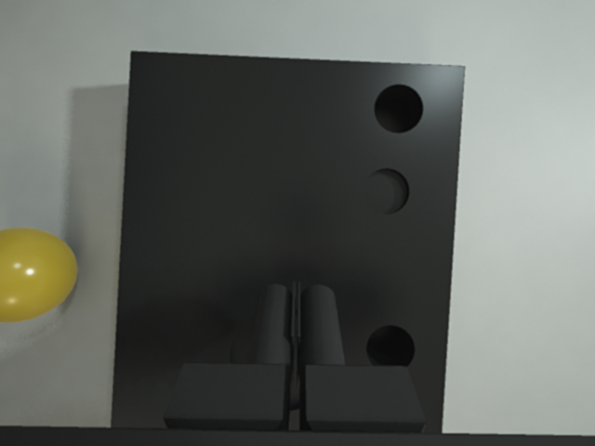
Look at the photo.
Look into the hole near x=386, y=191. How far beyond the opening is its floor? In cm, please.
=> 0.3 centimeters.
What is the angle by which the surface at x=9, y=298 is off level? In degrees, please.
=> 37 degrees.
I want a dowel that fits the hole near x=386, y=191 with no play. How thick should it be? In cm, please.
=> 1.8 centimeters.
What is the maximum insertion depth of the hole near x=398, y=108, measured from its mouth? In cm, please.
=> 1.8 centimeters.
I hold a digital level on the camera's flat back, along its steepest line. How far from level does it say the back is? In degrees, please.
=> 1 degree.
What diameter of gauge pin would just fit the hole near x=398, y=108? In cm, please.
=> 1.9 centimeters.
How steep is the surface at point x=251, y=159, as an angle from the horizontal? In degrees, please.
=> 0 degrees.
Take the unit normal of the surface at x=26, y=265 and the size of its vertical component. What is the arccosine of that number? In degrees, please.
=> 50 degrees.
